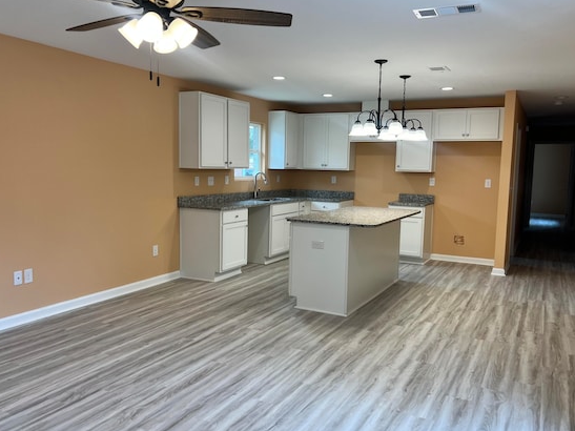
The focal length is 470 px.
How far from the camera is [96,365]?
3.21 metres

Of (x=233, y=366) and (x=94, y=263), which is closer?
(x=233, y=366)

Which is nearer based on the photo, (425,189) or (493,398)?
(493,398)

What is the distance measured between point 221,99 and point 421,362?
12.8 ft

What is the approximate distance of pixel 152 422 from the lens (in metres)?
2.52

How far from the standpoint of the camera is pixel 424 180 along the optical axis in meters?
7.11

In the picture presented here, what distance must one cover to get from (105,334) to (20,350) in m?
0.59

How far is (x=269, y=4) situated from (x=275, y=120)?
14.5 ft

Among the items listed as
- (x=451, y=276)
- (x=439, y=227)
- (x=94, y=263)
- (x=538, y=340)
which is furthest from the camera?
(x=439, y=227)

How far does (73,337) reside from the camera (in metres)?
3.69

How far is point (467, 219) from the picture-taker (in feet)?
22.6

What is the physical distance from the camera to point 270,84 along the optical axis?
19.1 ft

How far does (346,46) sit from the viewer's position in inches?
152

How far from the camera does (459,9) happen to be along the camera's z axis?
2.88 meters

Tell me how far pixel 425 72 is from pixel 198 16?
3128 mm

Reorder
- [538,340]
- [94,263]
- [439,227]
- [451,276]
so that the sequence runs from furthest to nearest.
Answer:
[439,227]
[451,276]
[94,263]
[538,340]

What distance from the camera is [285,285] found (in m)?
5.40

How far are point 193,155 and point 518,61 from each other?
3483 millimetres

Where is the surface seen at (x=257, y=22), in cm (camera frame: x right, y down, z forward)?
(-15, -95, 233)

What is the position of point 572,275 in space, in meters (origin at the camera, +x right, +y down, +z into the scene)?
(3.75, 0.80, 6.20)

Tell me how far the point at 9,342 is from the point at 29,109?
1.86 m

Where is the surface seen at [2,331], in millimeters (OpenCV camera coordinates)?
(-2268, 925, 3789)
